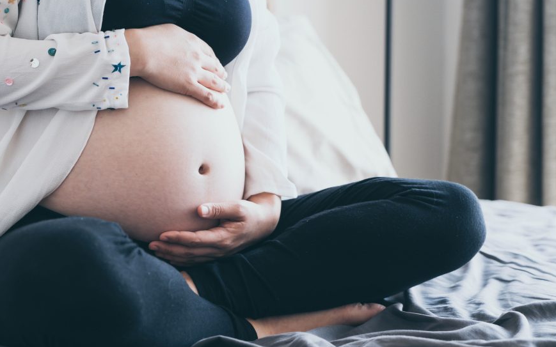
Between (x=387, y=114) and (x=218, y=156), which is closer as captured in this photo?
(x=218, y=156)

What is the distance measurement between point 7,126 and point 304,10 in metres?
1.64

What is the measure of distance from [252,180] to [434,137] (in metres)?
1.88

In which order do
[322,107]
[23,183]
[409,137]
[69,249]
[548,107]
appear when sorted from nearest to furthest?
[69,249] < [23,183] < [322,107] < [548,107] < [409,137]

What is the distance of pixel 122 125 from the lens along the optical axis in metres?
0.86

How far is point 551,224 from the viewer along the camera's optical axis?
1.39 meters

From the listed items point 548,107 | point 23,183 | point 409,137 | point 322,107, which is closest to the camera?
point 23,183

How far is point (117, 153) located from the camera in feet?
2.78

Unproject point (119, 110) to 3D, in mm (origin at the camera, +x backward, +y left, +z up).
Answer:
(-869, 218, 88)

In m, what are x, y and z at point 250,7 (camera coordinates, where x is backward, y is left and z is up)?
(-1.10, 0.05, 0.29)

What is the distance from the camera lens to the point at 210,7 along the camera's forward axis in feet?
3.21

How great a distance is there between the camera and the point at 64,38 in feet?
2.74

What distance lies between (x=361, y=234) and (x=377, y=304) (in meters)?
0.12

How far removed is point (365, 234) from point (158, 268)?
296mm

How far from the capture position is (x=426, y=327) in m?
0.82

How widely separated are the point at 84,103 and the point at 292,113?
81cm

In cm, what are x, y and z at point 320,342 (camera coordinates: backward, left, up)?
(-75, -5, -20)

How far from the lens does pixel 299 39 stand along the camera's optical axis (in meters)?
1.77

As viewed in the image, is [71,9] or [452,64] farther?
[452,64]

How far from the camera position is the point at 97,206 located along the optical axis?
2.75 ft

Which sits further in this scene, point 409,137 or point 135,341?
point 409,137

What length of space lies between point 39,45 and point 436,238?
23.3 inches

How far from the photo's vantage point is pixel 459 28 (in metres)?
2.64
